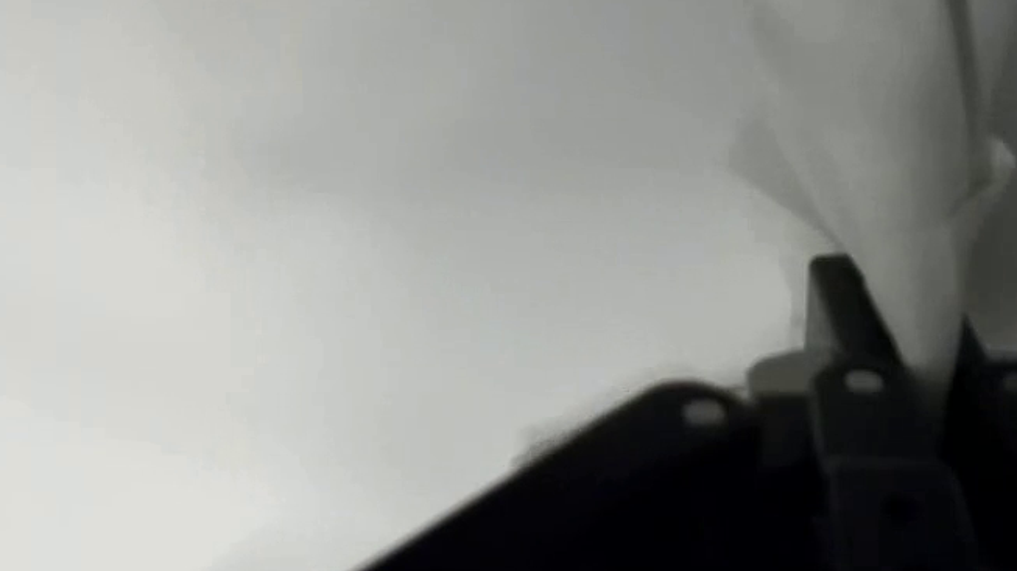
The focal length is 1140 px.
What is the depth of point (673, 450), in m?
0.113
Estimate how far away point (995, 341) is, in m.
0.188
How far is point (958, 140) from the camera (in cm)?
15.5
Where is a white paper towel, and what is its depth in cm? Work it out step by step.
Position in the image: (885, 16)
Endpoints: (752, 20), (1001, 59)
Span in the image = sqrt((1001 - 752)**2 + (59 - 20)**2) = 252 px
True span ~ 3.5 cm
Depth = focal length * true span / span in the image = 1140 * 3.5 / 252 = 15.8 cm
